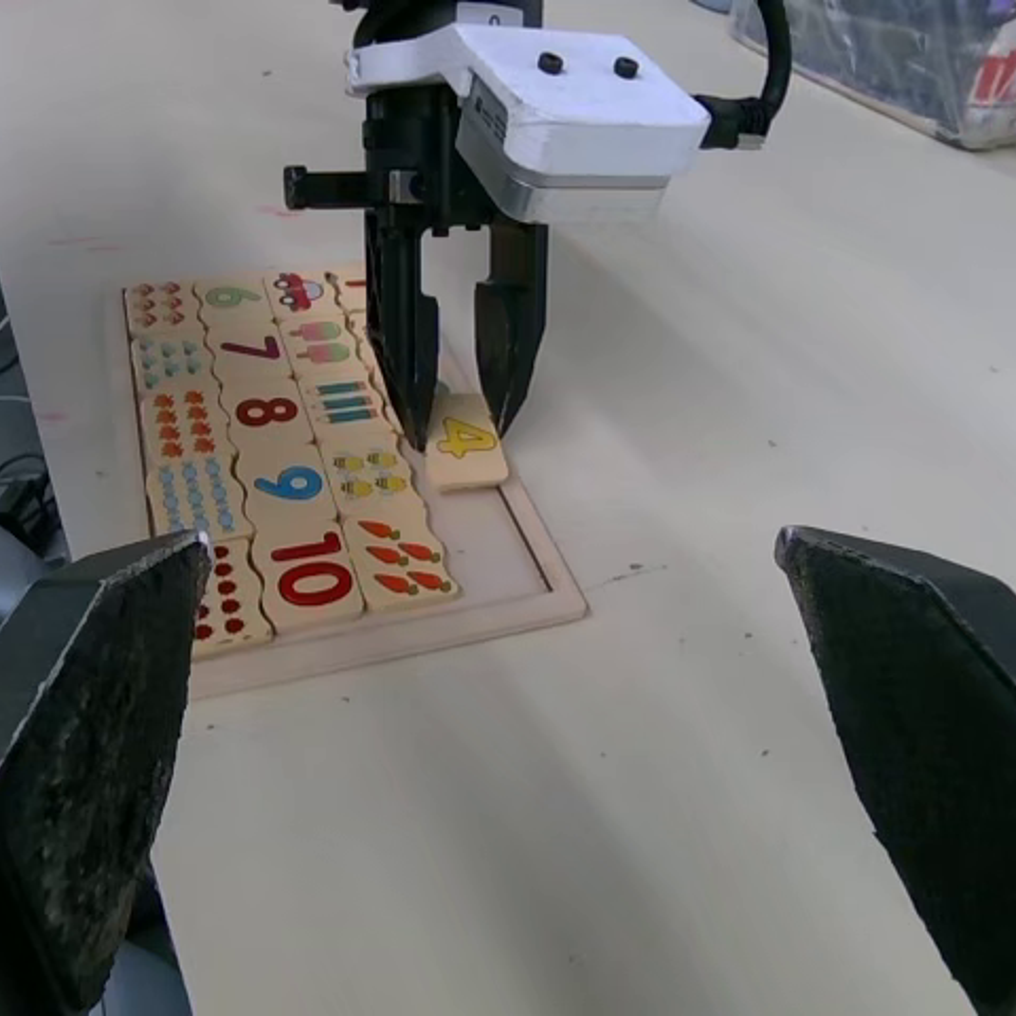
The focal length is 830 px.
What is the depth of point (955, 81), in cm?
51.2
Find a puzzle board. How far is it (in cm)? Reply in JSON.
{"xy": [348, 566], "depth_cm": 24.5}
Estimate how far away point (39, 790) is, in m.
0.060
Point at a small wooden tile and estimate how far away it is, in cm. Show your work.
Pixel: (305, 570)
Endpoints: (265, 583), (350, 566)
Span in the image = √((350 − 265)² + (583 − 566)²) = 87 px
Real span ≈ 2.5 cm
Distance from the camera = focal length × real span ÷ span in the image = 830 × 2.5 ÷ 87 = 23.9 cm
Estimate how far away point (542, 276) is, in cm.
26.2
